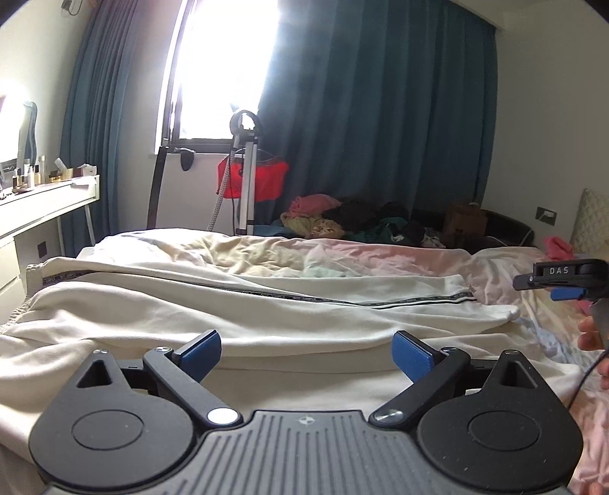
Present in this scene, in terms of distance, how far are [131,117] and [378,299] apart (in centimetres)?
187.7

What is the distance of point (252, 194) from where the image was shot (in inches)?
51.05

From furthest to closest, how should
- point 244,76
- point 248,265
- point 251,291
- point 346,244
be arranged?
point 244,76 > point 346,244 > point 248,265 > point 251,291

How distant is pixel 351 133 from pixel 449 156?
77.6 centimetres

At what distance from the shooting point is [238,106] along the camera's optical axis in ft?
3.60

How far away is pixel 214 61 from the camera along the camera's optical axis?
4.810ft

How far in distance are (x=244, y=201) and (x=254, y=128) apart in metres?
0.40

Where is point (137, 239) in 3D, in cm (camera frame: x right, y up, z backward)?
(-42.4, 6.7, -62.2)

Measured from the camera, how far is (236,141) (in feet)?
3.76

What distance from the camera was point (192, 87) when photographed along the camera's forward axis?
152.8 cm

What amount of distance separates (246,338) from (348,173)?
1602 millimetres

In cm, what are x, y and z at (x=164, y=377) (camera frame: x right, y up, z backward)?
(-4.5, -3.5, -7.6)

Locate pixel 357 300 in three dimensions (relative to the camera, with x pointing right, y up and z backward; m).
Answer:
(0.102, -0.068, -0.564)

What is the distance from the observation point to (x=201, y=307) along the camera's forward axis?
15.92 inches

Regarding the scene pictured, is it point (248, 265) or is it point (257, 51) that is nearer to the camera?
point (248, 265)

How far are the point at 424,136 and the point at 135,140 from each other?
1942mm

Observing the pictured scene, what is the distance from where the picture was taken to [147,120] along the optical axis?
1469 millimetres

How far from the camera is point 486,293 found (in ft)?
2.22

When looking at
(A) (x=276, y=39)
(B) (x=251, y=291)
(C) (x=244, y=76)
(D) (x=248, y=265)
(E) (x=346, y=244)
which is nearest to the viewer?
(B) (x=251, y=291)

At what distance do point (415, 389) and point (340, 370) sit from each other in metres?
0.30

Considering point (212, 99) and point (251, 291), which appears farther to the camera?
point (212, 99)

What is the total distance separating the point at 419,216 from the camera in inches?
73.61

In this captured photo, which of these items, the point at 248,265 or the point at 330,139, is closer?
the point at 248,265
